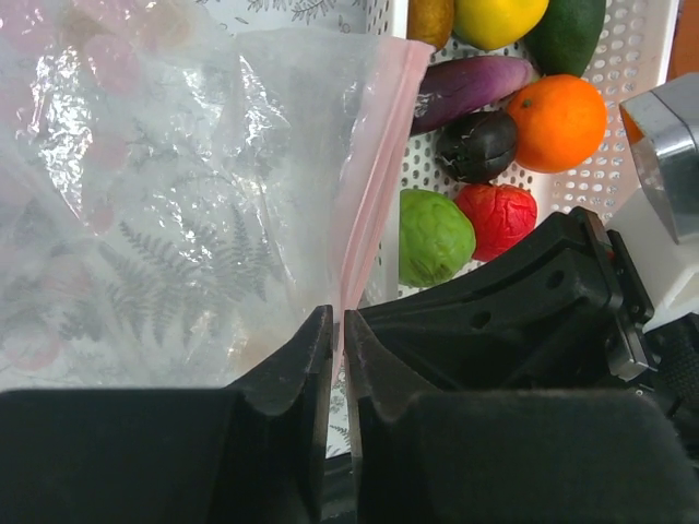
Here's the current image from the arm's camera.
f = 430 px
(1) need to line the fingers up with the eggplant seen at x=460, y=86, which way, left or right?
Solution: right
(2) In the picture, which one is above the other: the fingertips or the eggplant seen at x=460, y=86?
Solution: the eggplant seen at x=460, y=86
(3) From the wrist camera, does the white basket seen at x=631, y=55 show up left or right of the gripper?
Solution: right
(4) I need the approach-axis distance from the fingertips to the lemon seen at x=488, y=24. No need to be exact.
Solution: about 237 mm
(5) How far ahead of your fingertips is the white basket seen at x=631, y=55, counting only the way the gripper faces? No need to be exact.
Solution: about 263 mm
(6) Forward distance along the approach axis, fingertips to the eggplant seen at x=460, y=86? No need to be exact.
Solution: about 206 mm
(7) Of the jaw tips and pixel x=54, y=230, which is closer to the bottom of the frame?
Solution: the jaw tips
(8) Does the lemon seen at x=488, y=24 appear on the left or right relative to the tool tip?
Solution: right
